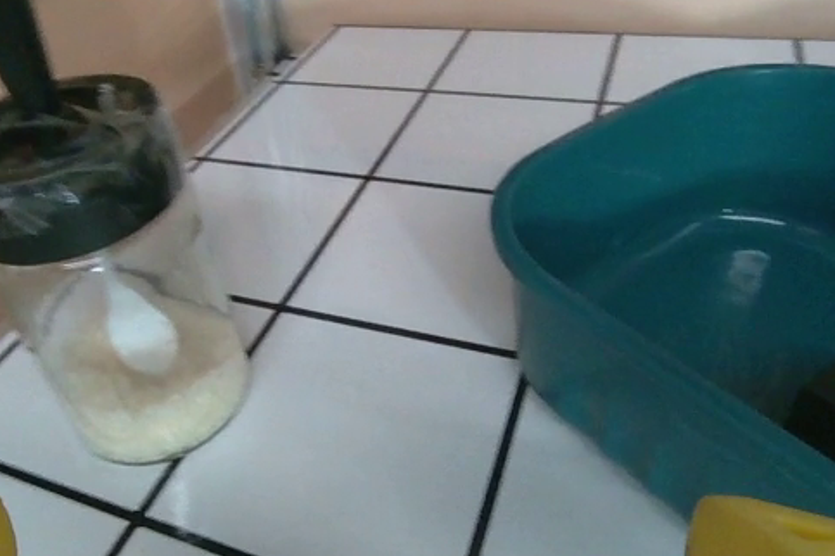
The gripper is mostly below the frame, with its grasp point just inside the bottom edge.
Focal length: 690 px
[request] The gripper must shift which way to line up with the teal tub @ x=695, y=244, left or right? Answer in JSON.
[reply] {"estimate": "right"}
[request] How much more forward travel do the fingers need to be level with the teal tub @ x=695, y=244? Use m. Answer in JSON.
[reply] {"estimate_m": 0.175}
